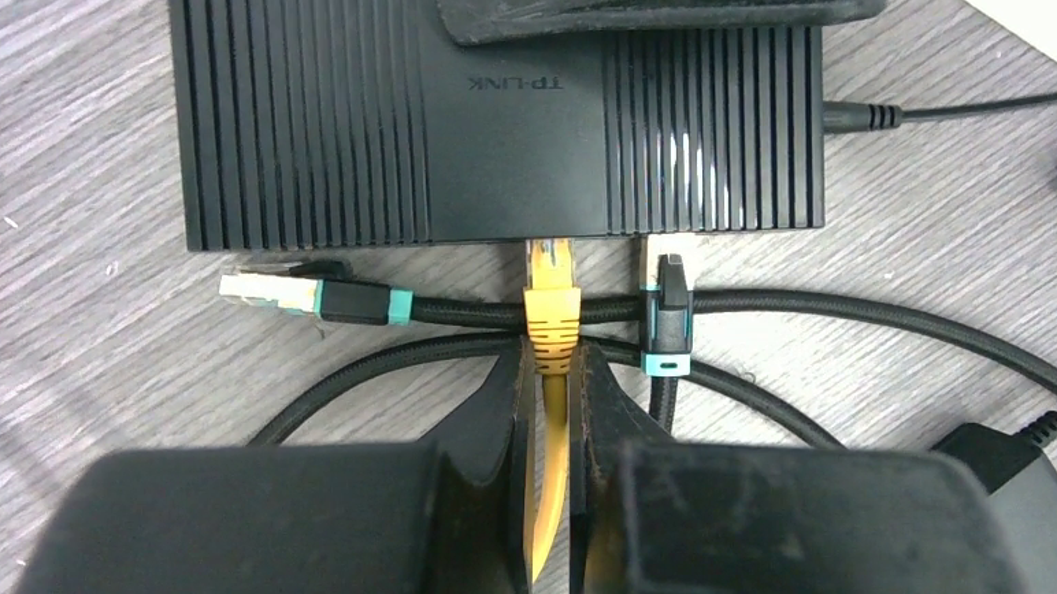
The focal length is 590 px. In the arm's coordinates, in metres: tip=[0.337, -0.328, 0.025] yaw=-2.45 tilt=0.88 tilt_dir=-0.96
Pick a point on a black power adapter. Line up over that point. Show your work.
Black power adapter: at (1045, 505)
Going straight down, the gripper lands at: (544, 349)
Offset right in the image ~ 0.124 m
Offset up in the image ~ -0.037 m
Image right, in the arm's axes = (cos(yaw), sin(yaw)) = (cos(-2.45), sin(-2.45)) = (-0.770, -0.638)
Image up, in the arm's axes = (-sin(yaw), cos(yaw)) = (0.638, -0.770)
Move = offset right * image right + offset up * image up = 0.124 * (-0.770, -0.638) + (-0.037) * (0.638, -0.770) = (-0.119, -0.051) m
New position = tip + move = (0.337, -0.328) + (-0.119, -0.051) = (0.218, -0.379) m
Distance to move = sqrt((-0.119)**2 + (-0.051)**2) = 0.129 m
Already lined up (within 0.02 m)? 0.129 >= 0.02, so no
